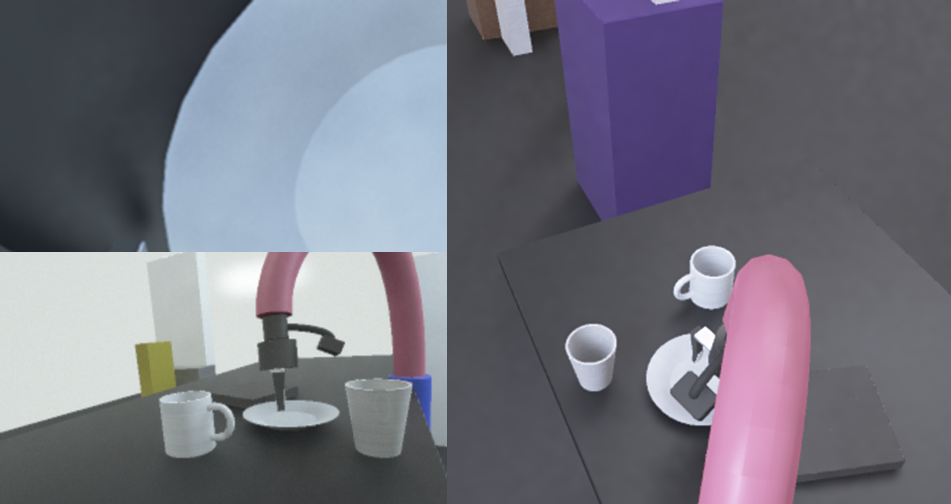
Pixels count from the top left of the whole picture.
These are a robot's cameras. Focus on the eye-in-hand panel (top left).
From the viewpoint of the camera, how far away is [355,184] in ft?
0.40

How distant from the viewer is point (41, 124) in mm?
120

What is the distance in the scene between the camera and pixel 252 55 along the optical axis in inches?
3.75

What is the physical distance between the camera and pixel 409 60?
0.11 meters

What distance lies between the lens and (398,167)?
119 mm

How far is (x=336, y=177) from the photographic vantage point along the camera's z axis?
4.76 inches

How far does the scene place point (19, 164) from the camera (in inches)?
4.94

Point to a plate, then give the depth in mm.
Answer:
(405,142), 116 mm
